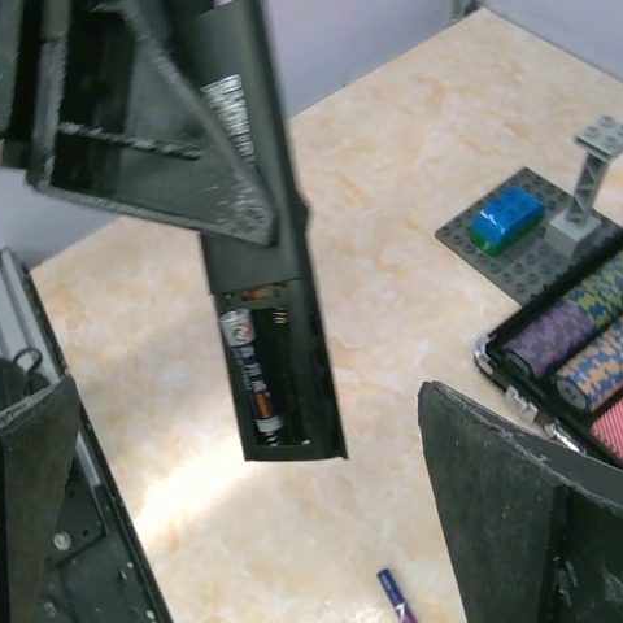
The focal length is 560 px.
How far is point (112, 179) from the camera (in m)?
0.193
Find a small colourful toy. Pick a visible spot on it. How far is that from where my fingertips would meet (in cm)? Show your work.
Where the fingertips would meet: pixel (247, 393), depth ≈ 14.9 cm
Small colourful toy: pixel (512, 214), depth ≈ 52.3 cm
Forward = object depth − fingertip depth = 52.3 − 14.9 = 37.4 cm
Right of the fingertips ≈ 23.7 cm
Down from the fingertips ≈ -11.5 cm
Total distance = √(forward² + right² + down²) = √(37.4² + 23.7² + (-11.5)²) = 45.7 cm
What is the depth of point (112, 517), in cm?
50.6
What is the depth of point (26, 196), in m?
0.689
